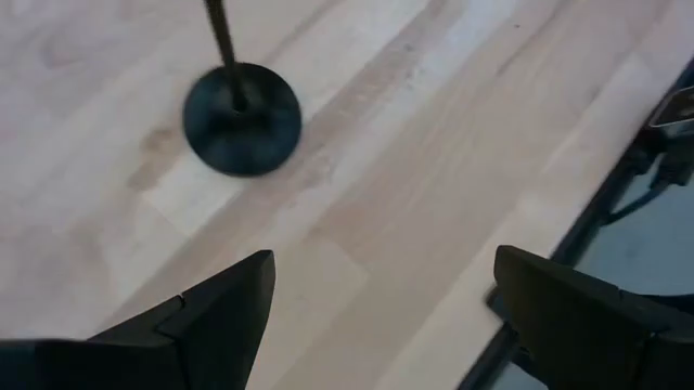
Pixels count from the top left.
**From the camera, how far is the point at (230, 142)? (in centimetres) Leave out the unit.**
19.5

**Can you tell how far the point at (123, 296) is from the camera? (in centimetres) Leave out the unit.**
18.8

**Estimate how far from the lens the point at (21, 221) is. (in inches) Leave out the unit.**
7.2

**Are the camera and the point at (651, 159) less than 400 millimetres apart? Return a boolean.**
True

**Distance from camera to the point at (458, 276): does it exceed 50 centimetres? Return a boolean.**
False

